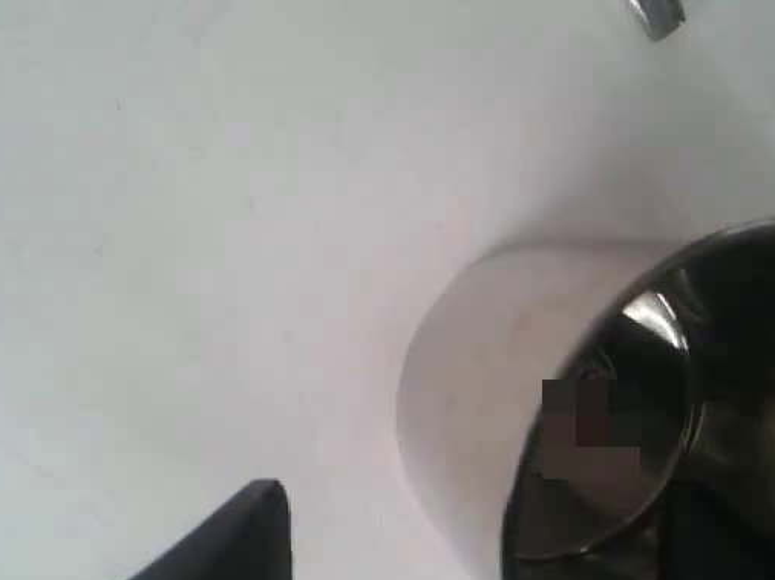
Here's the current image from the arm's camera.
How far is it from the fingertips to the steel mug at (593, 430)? 0.068 meters.
